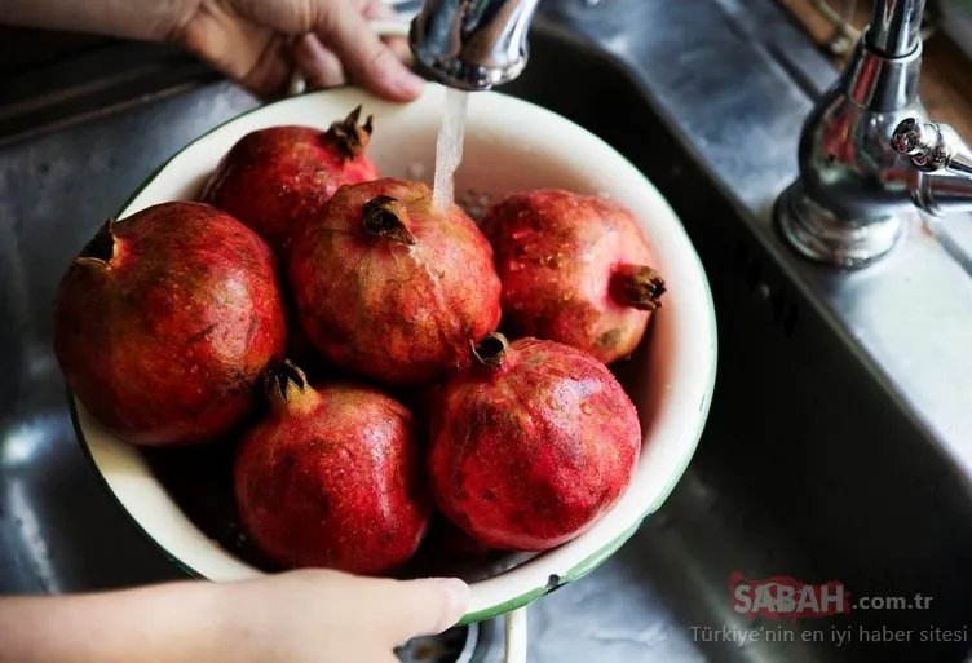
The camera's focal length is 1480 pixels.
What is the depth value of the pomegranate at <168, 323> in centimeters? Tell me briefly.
56.0 centimeters or so.
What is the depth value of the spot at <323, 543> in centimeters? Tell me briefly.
56.0 centimeters or so.
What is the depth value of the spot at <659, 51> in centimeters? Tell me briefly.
80.9 centimeters or so.
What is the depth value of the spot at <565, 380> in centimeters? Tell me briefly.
56.5 centimeters or so.
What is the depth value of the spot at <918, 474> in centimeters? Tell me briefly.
67.4 centimeters or so.
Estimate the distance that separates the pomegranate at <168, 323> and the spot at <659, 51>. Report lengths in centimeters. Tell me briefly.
Estimated: 36.2 centimeters.
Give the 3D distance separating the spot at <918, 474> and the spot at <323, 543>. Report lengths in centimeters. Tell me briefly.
Around 28.3 centimeters.
